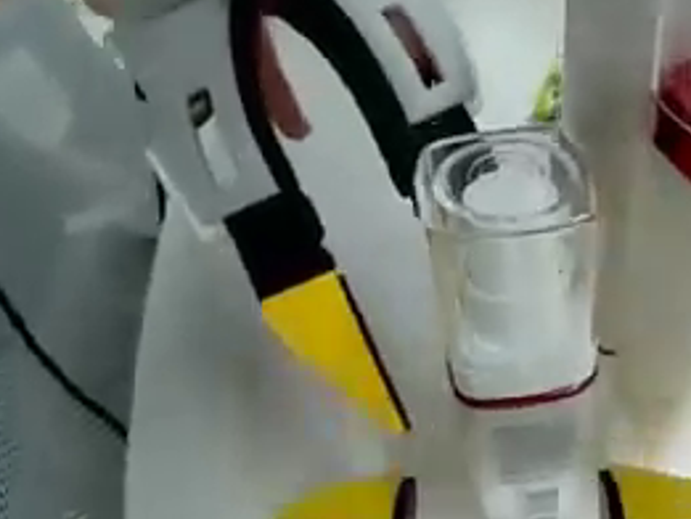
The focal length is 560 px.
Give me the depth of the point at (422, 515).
Roughly 0.167 metres from the viewpoint.
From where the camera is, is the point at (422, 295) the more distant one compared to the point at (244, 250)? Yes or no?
yes
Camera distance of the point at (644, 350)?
0.107 metres, roughly.
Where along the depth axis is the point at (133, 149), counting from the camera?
0.385 metres, roughly.
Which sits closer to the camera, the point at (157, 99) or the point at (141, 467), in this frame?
That's the point at (157, 99).
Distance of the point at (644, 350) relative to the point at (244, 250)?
Roughly 0.096 metres.
